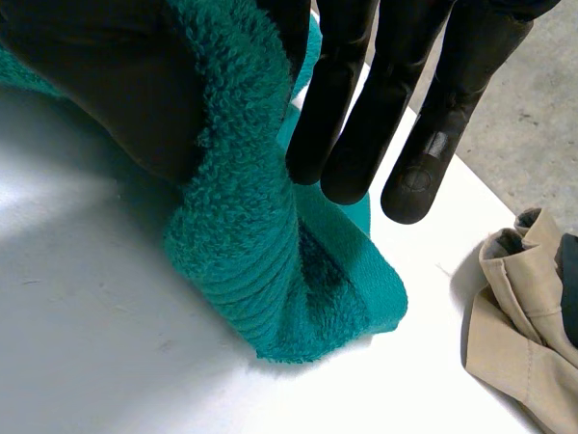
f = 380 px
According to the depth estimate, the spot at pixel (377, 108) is 12.0 centimeters from the camera.
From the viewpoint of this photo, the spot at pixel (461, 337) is 23.9 centimeters away.
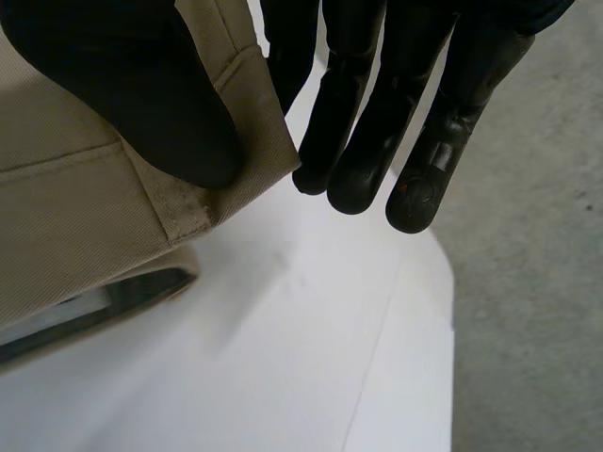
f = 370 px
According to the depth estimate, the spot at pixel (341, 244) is 35.1 centimeters from the camera.
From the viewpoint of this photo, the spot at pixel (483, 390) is 71.3 centimeters away.
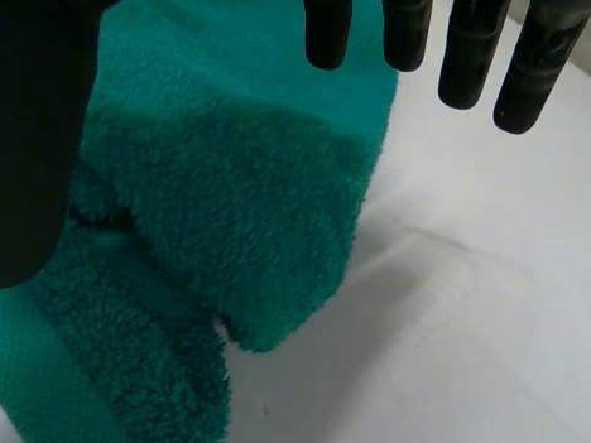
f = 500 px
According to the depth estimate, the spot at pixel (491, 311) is 22.9 centimeters from the camera.
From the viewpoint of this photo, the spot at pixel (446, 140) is 32.8 centimeters away.
